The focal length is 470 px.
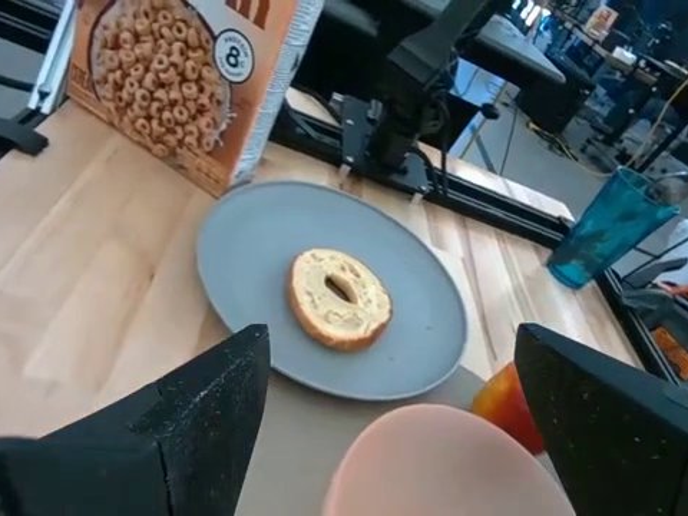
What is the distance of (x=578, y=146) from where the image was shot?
4507 mm

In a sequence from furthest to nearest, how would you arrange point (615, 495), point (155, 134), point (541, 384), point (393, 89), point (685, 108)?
point (685, 108) → point (393, 89) → point (155, 134) → point (541, 384) → point (615, 495)

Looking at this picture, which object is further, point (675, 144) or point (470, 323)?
point (675, 144)

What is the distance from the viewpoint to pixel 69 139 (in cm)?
44.2

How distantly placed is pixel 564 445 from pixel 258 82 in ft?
1.248

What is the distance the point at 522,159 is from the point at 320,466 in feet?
12.487

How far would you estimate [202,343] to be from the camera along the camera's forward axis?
1.133 feet

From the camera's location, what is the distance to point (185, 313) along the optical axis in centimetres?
35.8

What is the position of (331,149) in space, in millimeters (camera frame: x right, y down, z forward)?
(-15, -140, 601)

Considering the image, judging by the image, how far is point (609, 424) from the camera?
0.073m

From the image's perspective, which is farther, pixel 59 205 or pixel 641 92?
pixel 641 92

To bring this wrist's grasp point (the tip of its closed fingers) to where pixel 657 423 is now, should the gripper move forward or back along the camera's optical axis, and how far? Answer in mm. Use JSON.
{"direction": "back", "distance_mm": 45}

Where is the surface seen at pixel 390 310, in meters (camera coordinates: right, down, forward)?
(0.042, 0.047, 0.417)

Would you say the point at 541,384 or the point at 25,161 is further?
the point at 25,161

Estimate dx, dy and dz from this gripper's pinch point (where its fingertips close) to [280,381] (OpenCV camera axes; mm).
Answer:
(-60, 74, 238)

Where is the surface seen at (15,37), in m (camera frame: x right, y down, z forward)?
(-0.365, -0.244, 0.519)

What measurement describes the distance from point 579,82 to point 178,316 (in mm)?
4831

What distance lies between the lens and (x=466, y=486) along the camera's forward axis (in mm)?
318

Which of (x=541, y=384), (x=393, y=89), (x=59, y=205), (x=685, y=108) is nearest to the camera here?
(x=541, y=384)

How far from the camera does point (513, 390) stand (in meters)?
0.351

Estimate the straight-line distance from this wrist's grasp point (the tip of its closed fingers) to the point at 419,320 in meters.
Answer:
0.353

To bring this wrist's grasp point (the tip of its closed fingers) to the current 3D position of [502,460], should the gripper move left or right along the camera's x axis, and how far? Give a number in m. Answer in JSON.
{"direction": "right", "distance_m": 0.096}

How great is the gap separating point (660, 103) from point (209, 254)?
5.043 meters

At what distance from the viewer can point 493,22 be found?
113.4 centimetres

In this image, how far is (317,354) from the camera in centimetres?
37.2

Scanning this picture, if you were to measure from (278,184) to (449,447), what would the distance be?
12.35 inches

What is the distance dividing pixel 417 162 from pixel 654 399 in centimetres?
61.6
